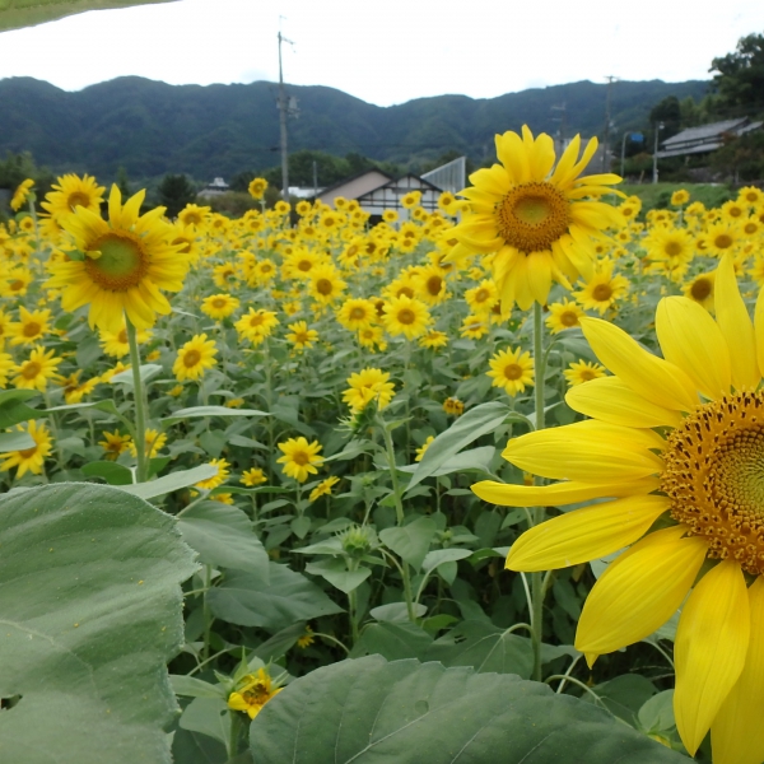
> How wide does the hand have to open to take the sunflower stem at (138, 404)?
Around 0.5 inches
